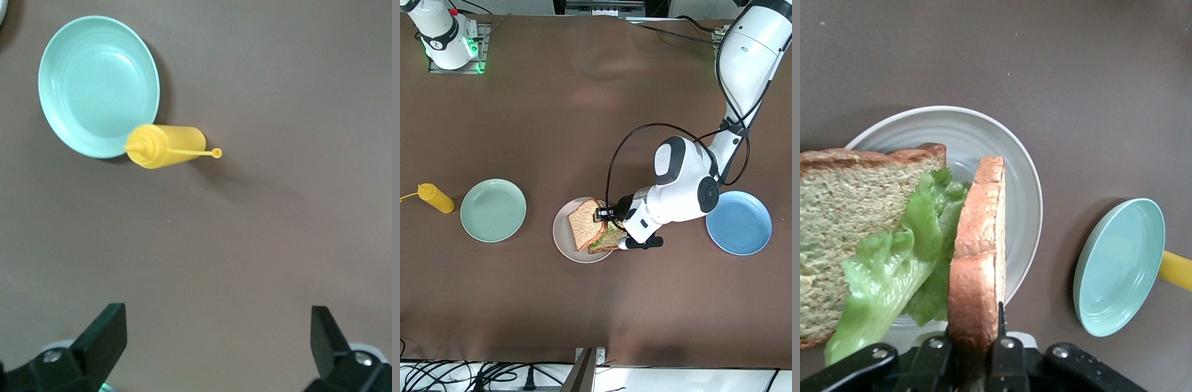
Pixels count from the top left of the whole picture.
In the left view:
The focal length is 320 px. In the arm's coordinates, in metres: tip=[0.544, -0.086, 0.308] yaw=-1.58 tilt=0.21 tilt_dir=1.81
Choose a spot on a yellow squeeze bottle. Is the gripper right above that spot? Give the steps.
Yellow squeeze bottle: at (162, 145)
Spot straight below the gripper: (274, 203)
Offset right in the picture ≈ -0.106 m
Offset up in the picture ≈ 0.087 m
Picture right, in the arm's axes = (cos(yaw), sin(yaw)) = (cos(-1.58), sin(-1.58)) = (-0.009, -1.000)
Picture up, in the arm's axes = (-sin(yaw), cos(yaw)) = (1.000, -0.009)
Move = offset right × picture right + offset up × picture up = -0.106 × (-0.009, -1.000) + 0.087 × (1.000, -0.009) = (0.088, 0.105) m
Target = tip + move = (0.544, -0.086) + (0.088, 0.105) = (0.632, 0.019) m
Length of the move = √(0.088² + 0.105²) = 0.137 m
Lined up (within 0.02 m)? 0.137 ≥ 0.02, so no
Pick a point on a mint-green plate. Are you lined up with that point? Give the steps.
Mint-green plate: at (97, 86)
Spot straight below the gripper: (274, 203)
Offset right in the picture ≈ -0.271 m
Offset up in the picture ≈ 0.177 m
Picture right, in the arm's axes = (cos(yaw), sin(yaw)) = (cos(-1.58), sin(-1.58)) = (-0.009, -1.000)
Picture up, in the arm's axes = (-sin(yaw), cos(yaw)) = (1.000, -0.009)
Move = offset right × picture right + offset up × picture up = -0.271 × (-0.009, -1.000) + 0.177 × (1.000, -0.009) = (0.179, 0.269) m
Target = tip + move = (0.544, -0.086) + (0.179, 0.269) = (0.723, 0.183) m
Length of the move = √(0.179² + 0.269²) = 0.323 m
Lined up (within 0.02 m)? 0.323 ≥ 0.02, so no
